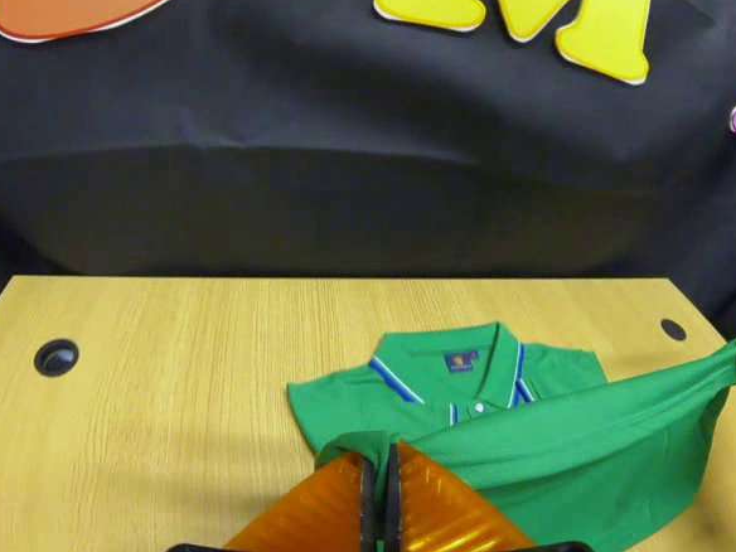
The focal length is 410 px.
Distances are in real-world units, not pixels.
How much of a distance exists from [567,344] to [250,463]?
38.3cm

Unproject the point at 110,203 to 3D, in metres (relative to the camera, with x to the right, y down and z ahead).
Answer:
(-0.282, -0.091, 0.368)

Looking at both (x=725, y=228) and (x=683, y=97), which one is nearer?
(x=683, y=97)

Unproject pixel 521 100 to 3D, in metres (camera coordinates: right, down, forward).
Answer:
(0.159, -0.213, 0.366)

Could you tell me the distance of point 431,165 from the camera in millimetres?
408

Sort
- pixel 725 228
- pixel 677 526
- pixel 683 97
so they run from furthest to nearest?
pixel 725 228
pixel 683 97
pixel 677 526

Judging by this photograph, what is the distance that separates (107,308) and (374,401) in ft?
1.040

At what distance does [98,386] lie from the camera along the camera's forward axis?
30.5 cm

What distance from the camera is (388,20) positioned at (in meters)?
0.306

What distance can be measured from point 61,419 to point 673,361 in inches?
28.90

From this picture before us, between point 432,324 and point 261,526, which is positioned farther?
point 432,324

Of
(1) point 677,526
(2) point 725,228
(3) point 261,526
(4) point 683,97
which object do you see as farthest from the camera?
(2) point 725,228

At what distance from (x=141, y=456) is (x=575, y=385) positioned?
1.412ft

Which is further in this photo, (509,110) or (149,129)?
(509,110)

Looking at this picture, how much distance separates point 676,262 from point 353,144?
0.631 m

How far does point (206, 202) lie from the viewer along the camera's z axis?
1.293 ft

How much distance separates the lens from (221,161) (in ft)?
1.211

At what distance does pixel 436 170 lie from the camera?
0.413 m

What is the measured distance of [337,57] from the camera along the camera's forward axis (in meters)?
0.323

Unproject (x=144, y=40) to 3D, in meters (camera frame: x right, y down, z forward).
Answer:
(-0.214, -0.252, 0.272)

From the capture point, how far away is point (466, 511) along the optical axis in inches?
3.53

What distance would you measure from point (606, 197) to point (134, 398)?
0.605m

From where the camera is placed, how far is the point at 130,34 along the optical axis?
263 mm
